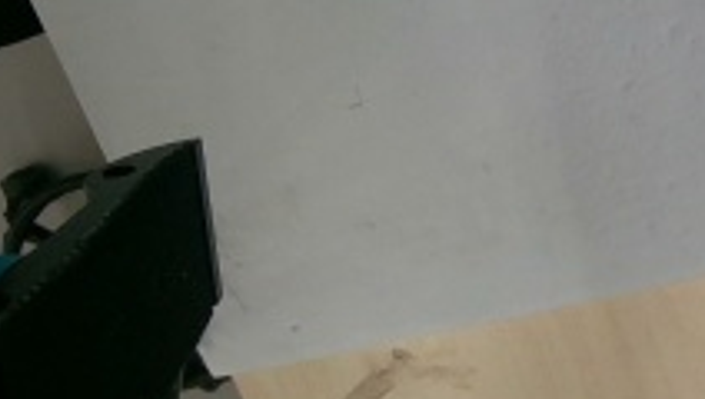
Please report the distance between the lens and pixel (54, 280). In cm, please.
Answer: Approx. 7.1 cm
Please report the distance between the lens and pixel (640, 124). In cm, please.
Answer: Approx. 24.9 cm
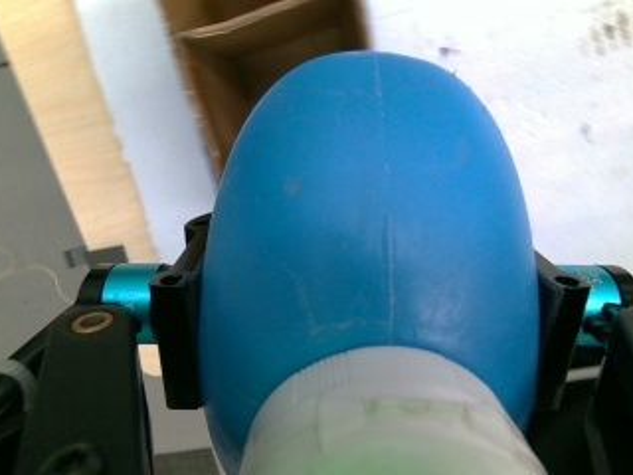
Please report the distance between the lens and pixel (184, 291). In cm, please.
Answer: Approx. 7.9 cm
Please report the distance between the lens and pixel (169, 177). In cm, please.
Answer: Approx. 41.0 cm
